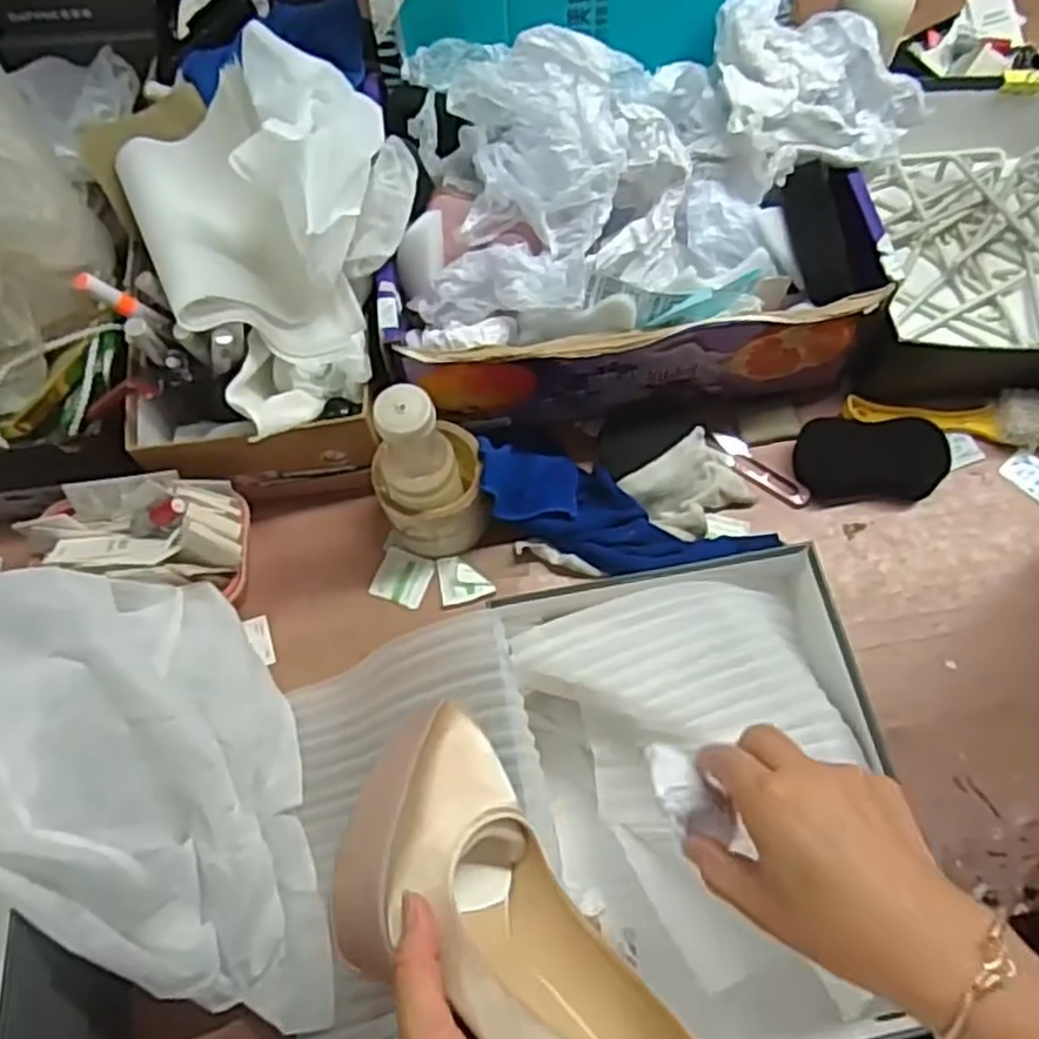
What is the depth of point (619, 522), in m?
0.66
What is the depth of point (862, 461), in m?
0.72
